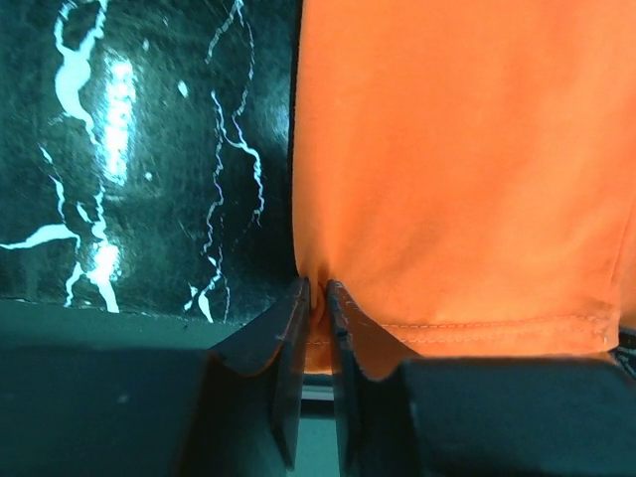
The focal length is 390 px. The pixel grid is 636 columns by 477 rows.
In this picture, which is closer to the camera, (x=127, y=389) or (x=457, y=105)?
(x=127, y=389)

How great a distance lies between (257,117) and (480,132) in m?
0.077

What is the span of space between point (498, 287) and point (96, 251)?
0.149 metres

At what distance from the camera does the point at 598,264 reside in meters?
0.158

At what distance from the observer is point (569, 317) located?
16.4 centimetres

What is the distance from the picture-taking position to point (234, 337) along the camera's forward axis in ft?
0.294

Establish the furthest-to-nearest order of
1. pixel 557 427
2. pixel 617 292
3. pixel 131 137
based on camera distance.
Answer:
pixel 617 292
pixel 131 137
pixel 557 427

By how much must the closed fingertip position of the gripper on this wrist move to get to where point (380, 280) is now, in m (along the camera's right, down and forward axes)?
(0.024, -0.005, -0.005)

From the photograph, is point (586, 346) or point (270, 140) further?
point (586, 346)

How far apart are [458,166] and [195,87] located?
0.092 metres

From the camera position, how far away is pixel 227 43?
117 mm

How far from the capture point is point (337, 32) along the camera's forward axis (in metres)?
0.119

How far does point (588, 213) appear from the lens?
15.1 centimetres

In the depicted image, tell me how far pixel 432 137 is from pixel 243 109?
0.210 feet

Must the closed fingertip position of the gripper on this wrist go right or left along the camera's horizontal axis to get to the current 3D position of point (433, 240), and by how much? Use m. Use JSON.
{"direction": "right", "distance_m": 0.044}

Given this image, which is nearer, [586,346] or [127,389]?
[127,389]

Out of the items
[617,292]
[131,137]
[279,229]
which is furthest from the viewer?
[617,292]

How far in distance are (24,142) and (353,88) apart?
102mm

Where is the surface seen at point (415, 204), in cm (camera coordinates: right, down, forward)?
(3.4, -1.4, 13.8)

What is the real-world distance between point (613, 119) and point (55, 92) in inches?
7.44

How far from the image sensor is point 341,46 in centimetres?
12.0

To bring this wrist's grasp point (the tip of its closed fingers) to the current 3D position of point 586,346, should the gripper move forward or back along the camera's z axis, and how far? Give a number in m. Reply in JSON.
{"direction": "forward", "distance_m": 0.019}

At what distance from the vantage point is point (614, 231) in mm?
155

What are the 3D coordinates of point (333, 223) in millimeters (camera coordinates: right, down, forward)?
(5, -7, 134)

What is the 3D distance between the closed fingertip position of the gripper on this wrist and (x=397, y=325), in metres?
0.035

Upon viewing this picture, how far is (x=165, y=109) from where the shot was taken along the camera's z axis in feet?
0.395

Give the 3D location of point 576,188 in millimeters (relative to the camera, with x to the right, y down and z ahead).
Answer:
(99, -21, 147)
